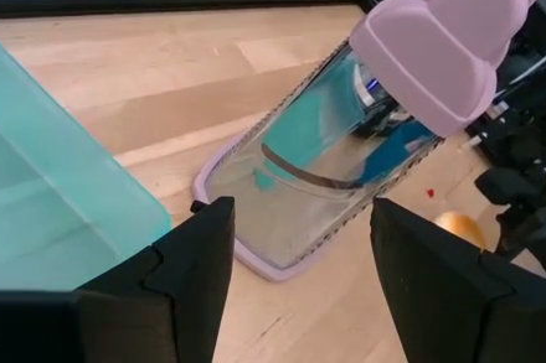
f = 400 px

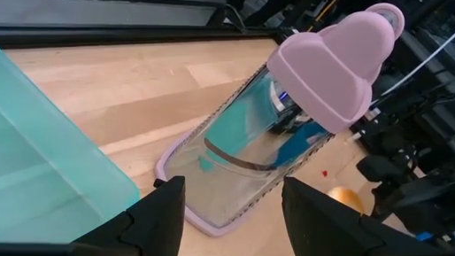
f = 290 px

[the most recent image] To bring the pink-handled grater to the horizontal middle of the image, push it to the left.
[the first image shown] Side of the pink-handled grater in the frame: right.
